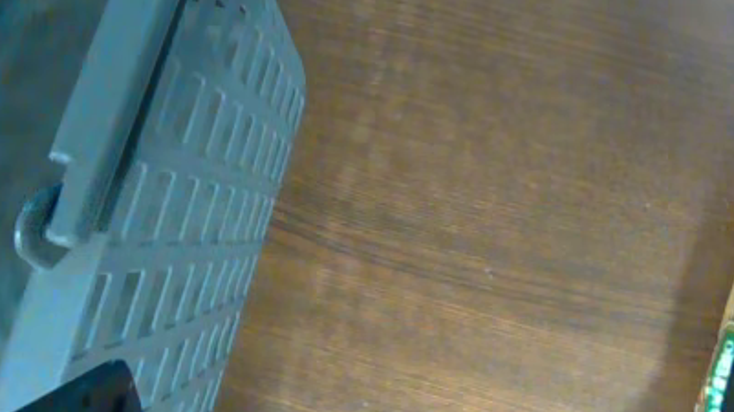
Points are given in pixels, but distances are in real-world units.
Point (648, 22) and point (500, 191) sit about 16 cm from each other.
From the viewpoint of this photo, point (163, 189) is 22 cm away.
As the crow flies, point (337, 343) to point (226, 299) is 9 cm.
The distance from the camera to point (568, 41) comes out to 41 cm.
As the crow flies, point (568, 41) to point (509, 215) is 13 cm.
The range from the camera to point (509, 215) is 41 cm.
